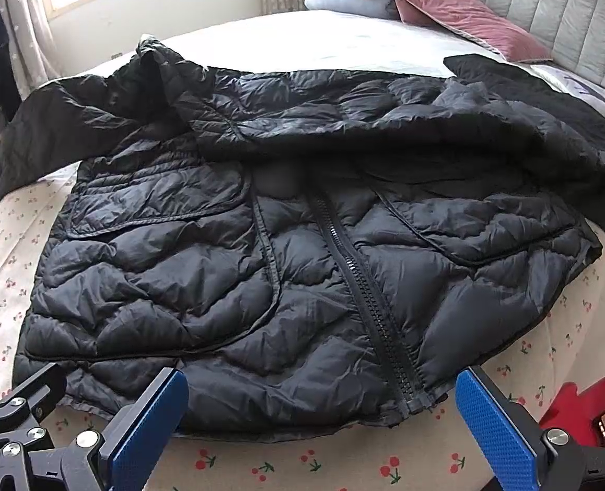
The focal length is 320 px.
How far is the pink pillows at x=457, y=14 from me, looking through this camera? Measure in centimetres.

About 102.1 cm

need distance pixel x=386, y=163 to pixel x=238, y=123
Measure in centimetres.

About 16.3 cm

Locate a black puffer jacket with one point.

x=301, y=254

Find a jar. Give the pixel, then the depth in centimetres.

The camera can't see the jar from here.

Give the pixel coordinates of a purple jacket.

I can't find the purple jacket in this picture.

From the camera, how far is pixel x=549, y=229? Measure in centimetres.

About 21.5 cm

